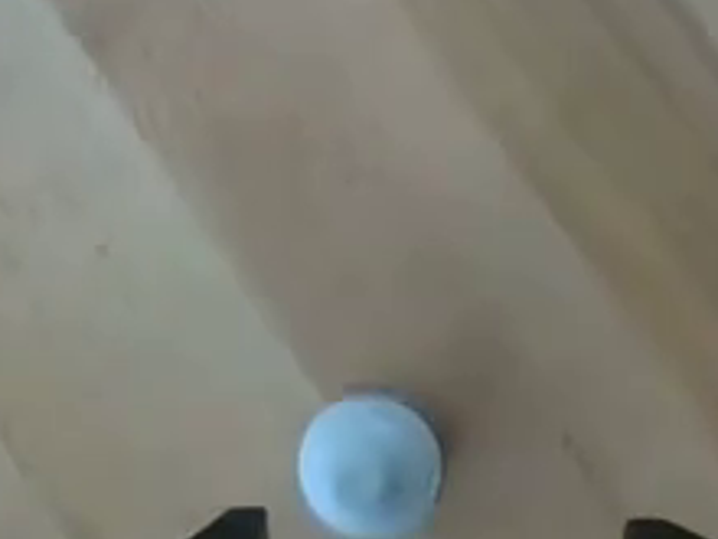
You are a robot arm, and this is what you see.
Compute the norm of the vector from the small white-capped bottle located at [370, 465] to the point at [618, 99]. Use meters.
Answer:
0.073 m
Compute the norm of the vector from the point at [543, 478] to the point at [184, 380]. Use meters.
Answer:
0.057 m
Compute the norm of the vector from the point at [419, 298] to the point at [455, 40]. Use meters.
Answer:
0.039 m
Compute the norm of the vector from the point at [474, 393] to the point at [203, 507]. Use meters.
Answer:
0.045 m
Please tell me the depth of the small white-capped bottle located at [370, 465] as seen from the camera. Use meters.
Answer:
0.118 m
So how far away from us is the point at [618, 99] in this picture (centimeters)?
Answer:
16.0 cm
